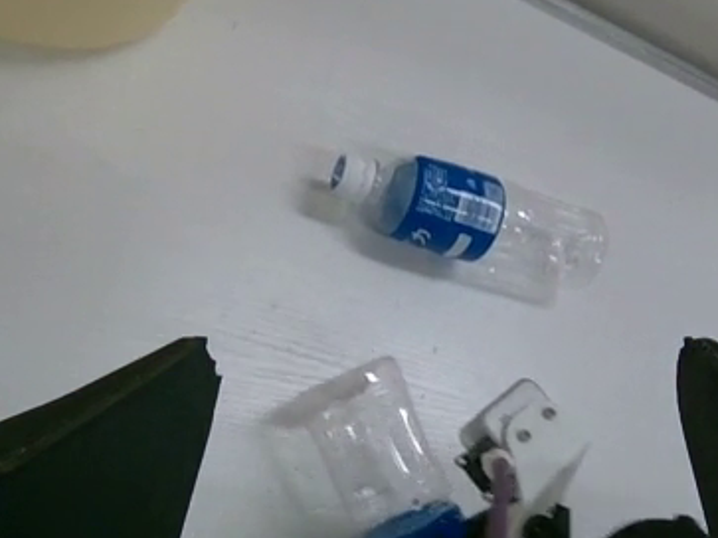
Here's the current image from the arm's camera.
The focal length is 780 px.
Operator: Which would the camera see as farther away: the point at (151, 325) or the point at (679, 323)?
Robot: The point at (679, 323).
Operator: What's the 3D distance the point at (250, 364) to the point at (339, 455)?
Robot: Around 7.8 cm.
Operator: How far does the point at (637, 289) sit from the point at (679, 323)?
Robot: Around 5.2 cm.
